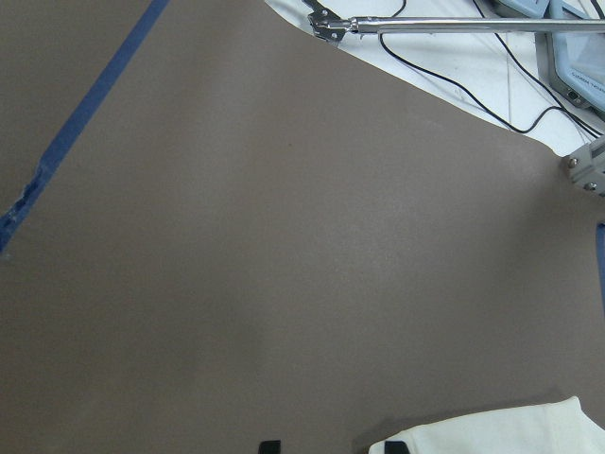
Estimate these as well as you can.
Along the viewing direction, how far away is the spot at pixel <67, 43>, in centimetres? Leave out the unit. 27.4
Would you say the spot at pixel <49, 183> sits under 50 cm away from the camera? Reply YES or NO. YES
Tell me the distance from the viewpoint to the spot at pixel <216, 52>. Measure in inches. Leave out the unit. 12.4
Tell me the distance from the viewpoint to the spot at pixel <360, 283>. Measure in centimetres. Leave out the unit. 27.3
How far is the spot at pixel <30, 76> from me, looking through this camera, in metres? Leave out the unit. 0.256
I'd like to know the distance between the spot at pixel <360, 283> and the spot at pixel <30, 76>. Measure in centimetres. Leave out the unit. 23.1
